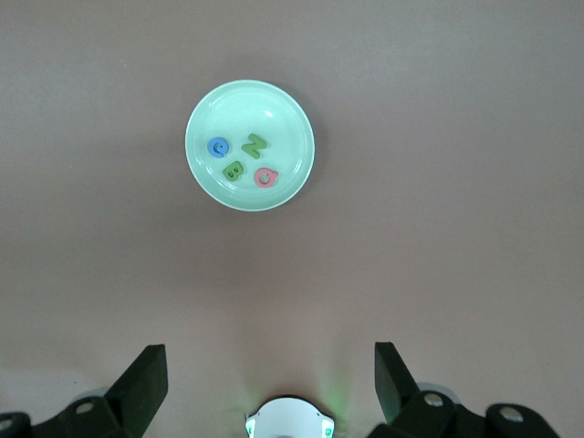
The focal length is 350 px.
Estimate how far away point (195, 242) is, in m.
0.624
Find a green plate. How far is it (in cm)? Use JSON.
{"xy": [275, 110], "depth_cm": 53.6}
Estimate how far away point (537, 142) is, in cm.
53.2
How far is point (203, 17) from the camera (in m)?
0.502
